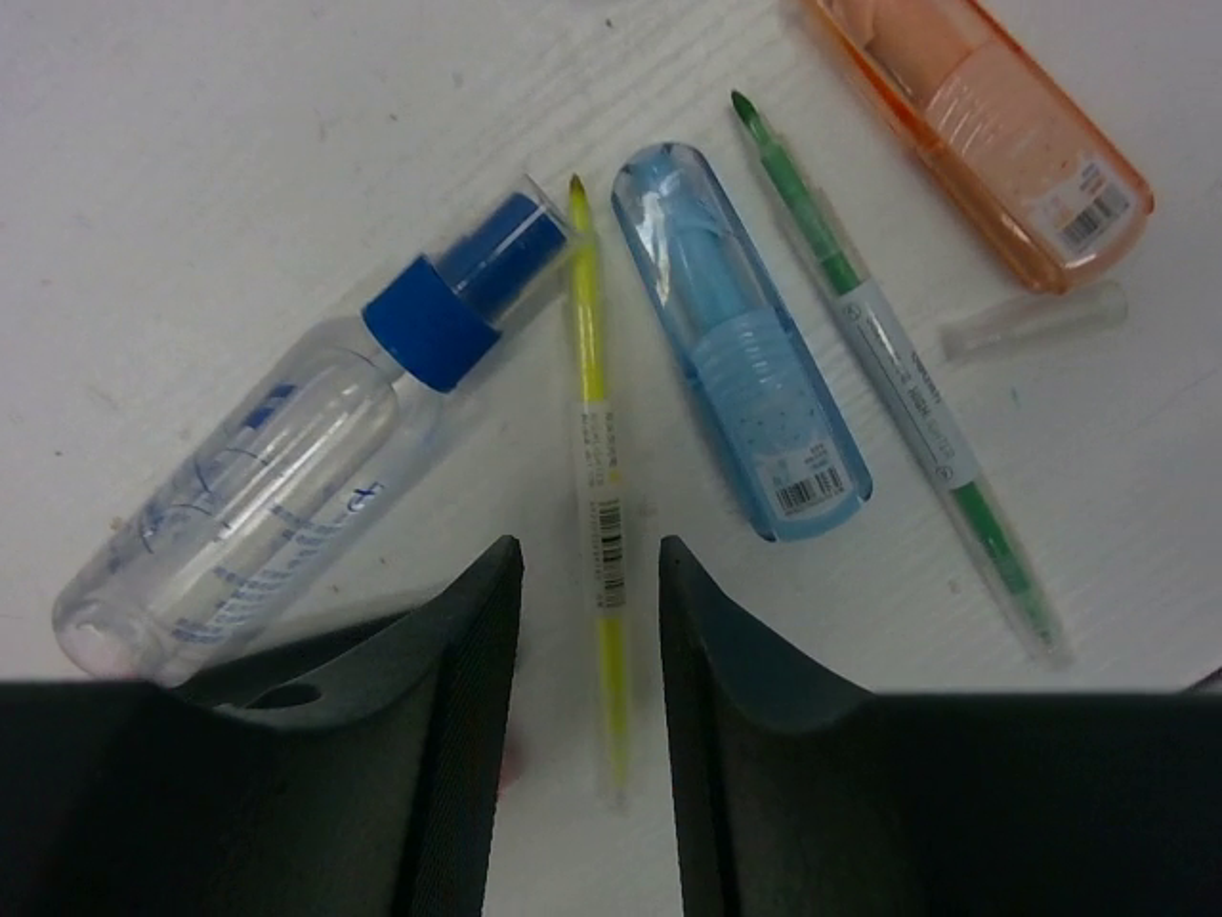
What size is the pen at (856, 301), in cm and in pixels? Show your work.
Physical size ~ 14.8 cm
Edges: (738, 94), (1063, 663)
Size in the image = sqrt((1063 - 738)**2 + (663 - 94)**2) = 655 px
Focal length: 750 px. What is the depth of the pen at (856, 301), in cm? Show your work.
Depth = focal length * physical size / size in the image = 750 * 14.8 / 655 = 16.9 cm
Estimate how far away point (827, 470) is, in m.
0.15
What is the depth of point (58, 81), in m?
0.15
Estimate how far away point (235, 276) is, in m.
0.16
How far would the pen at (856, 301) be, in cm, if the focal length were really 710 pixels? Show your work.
Depth = focal length * physical size / size in the image = 710 * 14.8 / 655 = 16.0 cm
